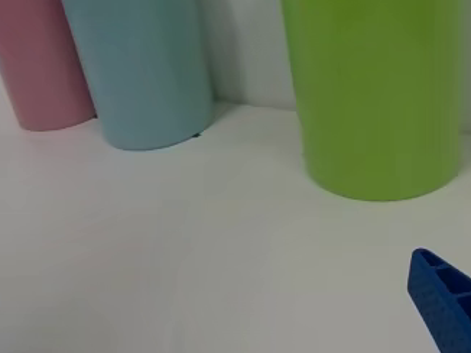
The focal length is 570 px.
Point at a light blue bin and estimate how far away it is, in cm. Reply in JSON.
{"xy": [137, 31], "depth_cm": 60.7}
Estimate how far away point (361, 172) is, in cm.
49.7
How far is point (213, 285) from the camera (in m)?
0.457
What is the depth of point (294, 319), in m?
0.409
